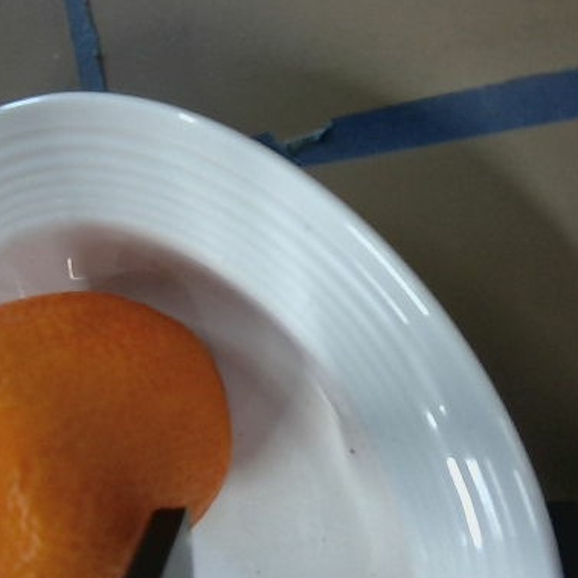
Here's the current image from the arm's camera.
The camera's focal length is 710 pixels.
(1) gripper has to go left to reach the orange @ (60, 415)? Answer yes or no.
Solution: yes
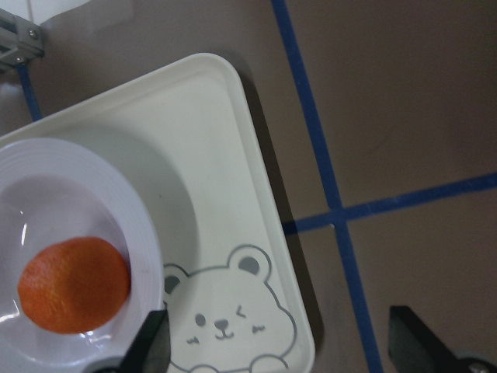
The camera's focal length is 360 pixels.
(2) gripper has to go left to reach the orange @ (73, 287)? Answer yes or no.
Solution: yes
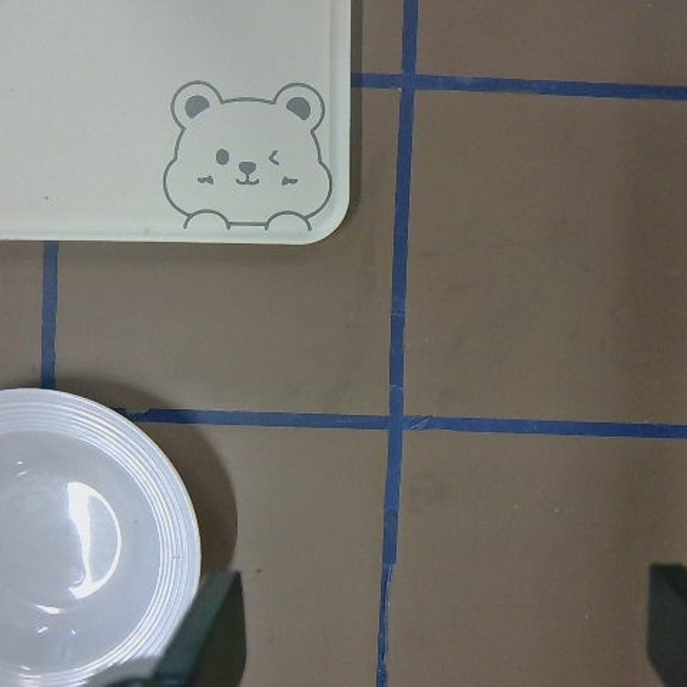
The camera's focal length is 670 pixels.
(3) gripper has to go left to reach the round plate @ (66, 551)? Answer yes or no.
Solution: yes
